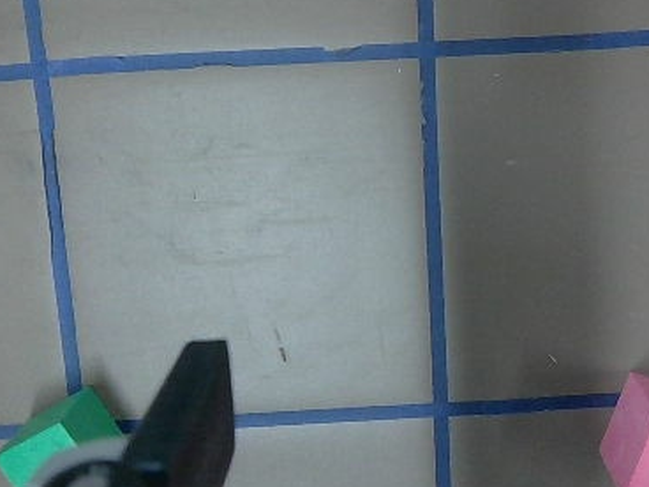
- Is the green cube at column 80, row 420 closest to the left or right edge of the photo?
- Left
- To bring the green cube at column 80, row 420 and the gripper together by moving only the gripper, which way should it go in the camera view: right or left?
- Left
